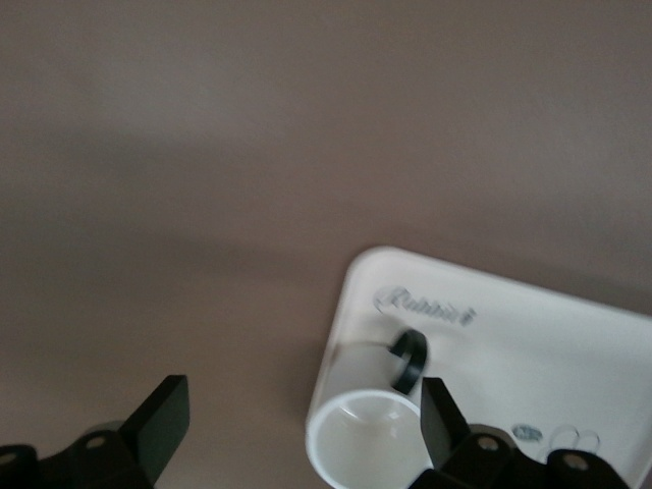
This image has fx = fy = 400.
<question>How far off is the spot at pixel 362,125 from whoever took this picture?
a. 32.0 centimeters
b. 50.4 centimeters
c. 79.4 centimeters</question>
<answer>a. 32.0 centimeters</answer>
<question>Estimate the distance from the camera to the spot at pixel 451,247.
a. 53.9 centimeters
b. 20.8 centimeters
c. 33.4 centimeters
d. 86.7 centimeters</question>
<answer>c. 33.4 centimeters</answer>
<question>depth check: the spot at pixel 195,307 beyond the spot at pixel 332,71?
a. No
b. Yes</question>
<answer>b. Yes</answer>
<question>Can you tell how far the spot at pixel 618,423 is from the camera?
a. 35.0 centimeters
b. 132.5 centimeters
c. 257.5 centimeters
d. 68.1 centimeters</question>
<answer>a. 35.0 centimeters</answer>
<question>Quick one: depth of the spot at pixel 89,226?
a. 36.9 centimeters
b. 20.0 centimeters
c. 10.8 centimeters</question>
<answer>a. 36.9 centimeters</answer>
